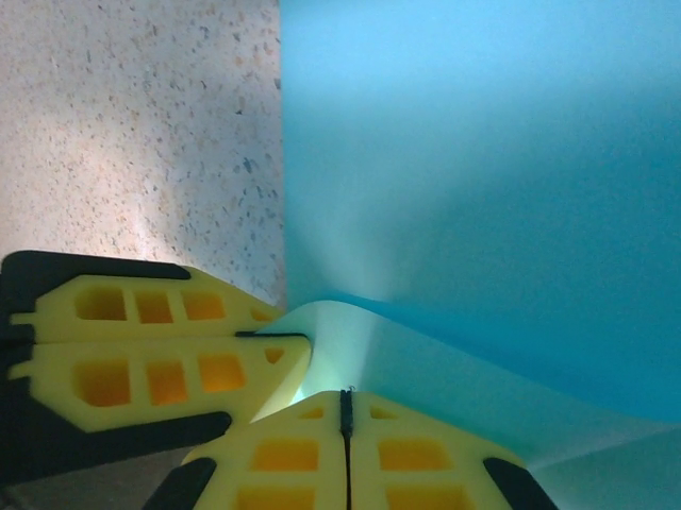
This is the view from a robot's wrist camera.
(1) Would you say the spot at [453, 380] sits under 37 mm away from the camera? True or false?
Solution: False
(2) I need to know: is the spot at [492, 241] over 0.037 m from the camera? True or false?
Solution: True
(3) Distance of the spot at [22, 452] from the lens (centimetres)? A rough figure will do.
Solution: 6 cm
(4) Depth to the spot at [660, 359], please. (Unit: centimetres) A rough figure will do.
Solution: 6 cm
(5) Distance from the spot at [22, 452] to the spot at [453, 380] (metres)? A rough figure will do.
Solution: 0.08 m
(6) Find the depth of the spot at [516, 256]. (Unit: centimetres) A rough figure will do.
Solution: 8 cm
